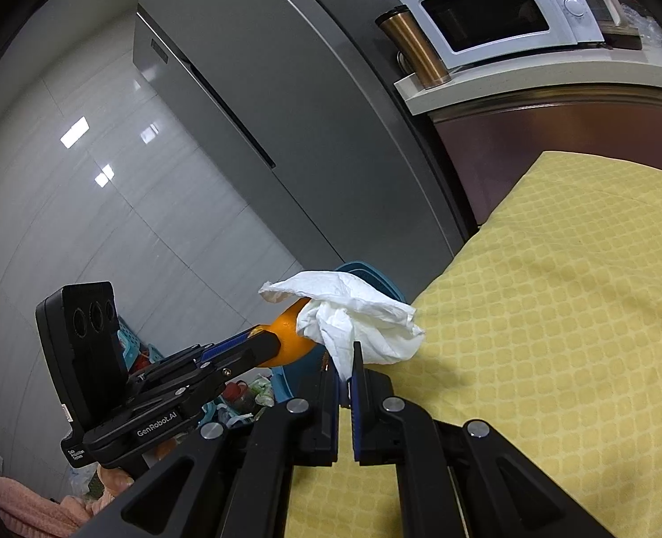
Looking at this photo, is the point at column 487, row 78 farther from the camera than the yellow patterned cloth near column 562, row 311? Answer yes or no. Yes
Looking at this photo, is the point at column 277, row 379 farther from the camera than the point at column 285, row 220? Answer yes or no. No
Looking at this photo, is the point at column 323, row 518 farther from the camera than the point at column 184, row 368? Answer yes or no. No
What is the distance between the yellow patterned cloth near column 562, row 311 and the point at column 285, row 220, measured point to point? 109.2 cm
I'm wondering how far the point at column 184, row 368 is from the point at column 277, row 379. 16.9 cm
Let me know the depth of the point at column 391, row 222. 73.7 cm
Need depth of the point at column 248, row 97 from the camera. 65.2 cm
